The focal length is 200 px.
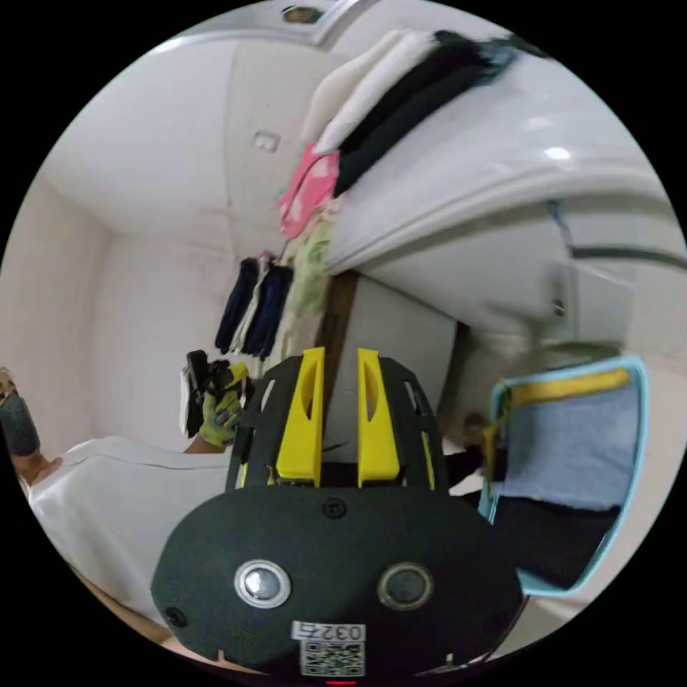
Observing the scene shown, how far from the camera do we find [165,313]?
1181mm

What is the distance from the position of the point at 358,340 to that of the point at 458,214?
1.017 feet

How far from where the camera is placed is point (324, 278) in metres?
0.368

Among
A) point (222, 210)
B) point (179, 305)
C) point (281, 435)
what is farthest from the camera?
point (179, 305)

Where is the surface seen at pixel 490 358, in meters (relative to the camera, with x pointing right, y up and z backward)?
(0.490, -0.027, -0.562)

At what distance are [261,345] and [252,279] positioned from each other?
0.193 meters

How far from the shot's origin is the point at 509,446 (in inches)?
10.50

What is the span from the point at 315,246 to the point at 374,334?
229 mm

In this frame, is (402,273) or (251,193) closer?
(402,273)

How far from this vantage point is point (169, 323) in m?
1.203

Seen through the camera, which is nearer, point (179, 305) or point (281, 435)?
point (281, 435)

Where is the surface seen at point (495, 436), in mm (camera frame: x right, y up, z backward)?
(293, -164, -299)

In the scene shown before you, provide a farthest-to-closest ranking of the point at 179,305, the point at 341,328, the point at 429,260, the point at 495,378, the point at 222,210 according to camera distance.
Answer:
the point at 179,305 > the point at 222,210 > the point at 495,378 > the point at 341,328 > the point at 429,260

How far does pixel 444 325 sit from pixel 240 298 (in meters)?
0.567

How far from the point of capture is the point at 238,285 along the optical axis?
1.533ft

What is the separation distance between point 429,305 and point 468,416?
1.428 feet

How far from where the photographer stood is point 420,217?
15.1 cm

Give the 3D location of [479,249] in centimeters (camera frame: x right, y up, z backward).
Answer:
(16.2, 11.9, -18.8)

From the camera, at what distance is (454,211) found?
123 millimetres

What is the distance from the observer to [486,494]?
29.5cm

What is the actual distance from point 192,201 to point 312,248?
38.31 inches

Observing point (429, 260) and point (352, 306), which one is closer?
point (429, 260)

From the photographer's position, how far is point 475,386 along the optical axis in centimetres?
60.5
